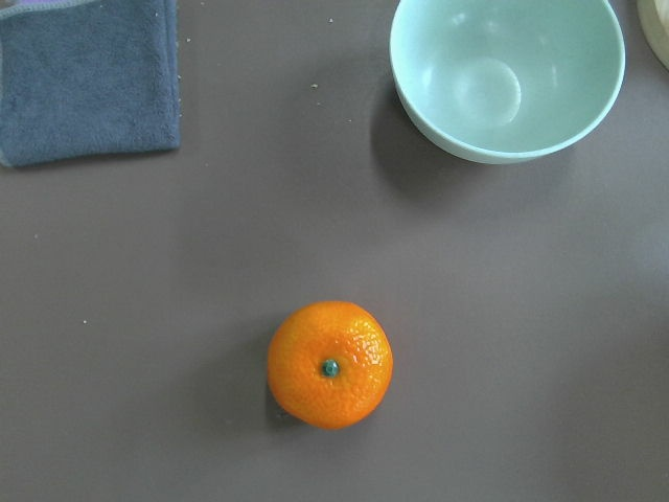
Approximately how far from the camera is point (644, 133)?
32.5 centimetres

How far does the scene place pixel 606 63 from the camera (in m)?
0.281

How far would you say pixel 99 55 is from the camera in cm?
33.4

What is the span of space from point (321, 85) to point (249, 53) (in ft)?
0.186

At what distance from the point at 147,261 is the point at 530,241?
251mm

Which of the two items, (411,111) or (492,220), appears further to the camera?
(492,220)

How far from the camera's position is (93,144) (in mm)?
320

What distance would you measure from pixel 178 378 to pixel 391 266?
153 mm

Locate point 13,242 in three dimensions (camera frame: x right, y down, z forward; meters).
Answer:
(-0.216, -0.005, 0.322)

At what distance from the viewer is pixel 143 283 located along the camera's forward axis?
12.44 inches

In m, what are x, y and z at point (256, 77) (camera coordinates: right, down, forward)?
(-0.055, -0.120, 0.338)

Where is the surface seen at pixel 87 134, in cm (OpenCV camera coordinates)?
(-16.4, -7.6, 31.9)

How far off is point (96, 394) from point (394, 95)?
27.7 cm

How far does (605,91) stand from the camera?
0.275 meters

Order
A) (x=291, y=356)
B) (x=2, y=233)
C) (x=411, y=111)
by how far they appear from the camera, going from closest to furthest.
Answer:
(x=291, y=356) → (x=411, y=111) → (x=2, y=233)

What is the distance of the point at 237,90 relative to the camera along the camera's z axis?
337 millimetres

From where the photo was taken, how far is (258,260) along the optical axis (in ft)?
1.040

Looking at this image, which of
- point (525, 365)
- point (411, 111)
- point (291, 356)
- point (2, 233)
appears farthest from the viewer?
point (2, 233)

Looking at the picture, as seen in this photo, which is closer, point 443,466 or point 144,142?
point 443,466

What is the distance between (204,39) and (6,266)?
0.672ft

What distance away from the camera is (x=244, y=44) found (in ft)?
1.125

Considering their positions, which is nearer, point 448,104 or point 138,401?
point 138,401

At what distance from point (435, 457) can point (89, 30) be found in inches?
14.44
